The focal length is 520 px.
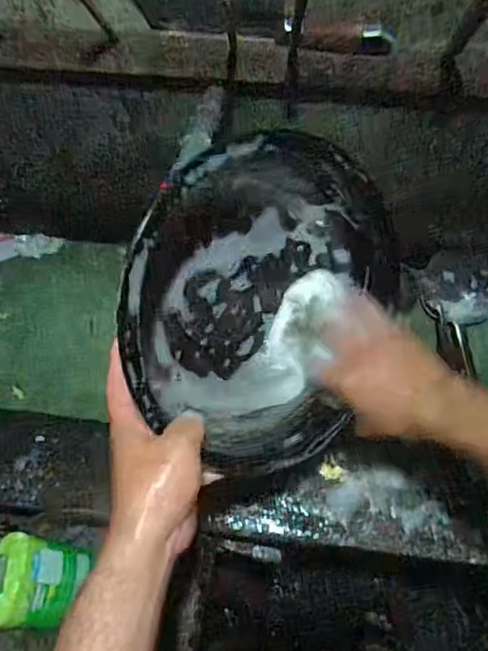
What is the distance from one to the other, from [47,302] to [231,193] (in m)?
0.712

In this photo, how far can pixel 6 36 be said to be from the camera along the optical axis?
2.167ft

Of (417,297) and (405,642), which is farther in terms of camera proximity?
(417,297)

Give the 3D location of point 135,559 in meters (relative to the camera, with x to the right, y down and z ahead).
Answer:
(-0.070, 0.151, 0.334)

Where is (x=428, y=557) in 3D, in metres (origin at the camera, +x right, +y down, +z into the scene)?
(0.231, 0.289, 0.636)

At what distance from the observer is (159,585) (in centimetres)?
34.1

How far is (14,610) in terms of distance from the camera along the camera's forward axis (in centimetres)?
56.0

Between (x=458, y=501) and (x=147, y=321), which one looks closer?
(x=147, y=321)

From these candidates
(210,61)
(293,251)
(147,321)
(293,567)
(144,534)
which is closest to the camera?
(144,534)

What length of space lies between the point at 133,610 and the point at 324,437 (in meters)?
0.226

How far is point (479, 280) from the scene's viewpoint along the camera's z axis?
96.4 cm

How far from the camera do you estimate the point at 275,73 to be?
0.620m

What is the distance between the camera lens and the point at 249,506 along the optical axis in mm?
665

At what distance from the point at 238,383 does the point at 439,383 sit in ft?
0.653

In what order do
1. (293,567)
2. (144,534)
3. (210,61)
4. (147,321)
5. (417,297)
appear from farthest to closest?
(417,297) > (293,567) > (210,61) > (147,321) > (144,534)

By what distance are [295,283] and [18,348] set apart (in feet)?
2.207

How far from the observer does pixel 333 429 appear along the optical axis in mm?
484

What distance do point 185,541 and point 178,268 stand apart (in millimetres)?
238

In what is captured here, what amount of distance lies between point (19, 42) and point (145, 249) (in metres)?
0.495

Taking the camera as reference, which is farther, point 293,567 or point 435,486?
point 293,567

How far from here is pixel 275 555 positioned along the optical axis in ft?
2.406

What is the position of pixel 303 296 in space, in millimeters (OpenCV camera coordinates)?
(64, -32, 550)

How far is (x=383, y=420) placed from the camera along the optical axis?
0.446 m
